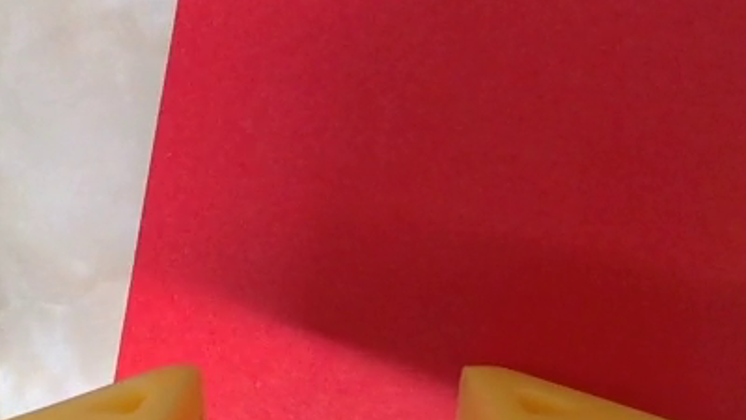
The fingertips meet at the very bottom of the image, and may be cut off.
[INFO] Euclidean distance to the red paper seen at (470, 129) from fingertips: 39 millimeters
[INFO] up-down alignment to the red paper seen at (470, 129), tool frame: 33 millimeters up
